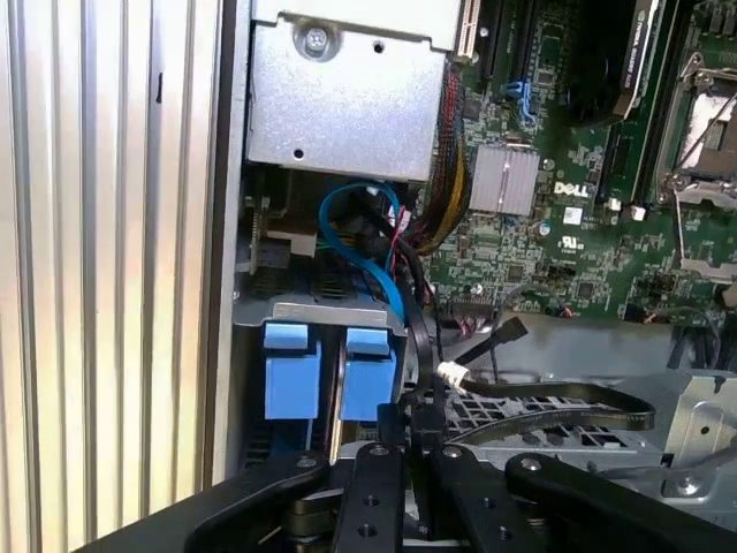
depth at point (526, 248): 32.4 cm
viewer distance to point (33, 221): 29.4 cm
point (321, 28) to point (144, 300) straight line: 24.1 cm
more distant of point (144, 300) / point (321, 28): point (144, 300)
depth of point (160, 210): 30.4 cm
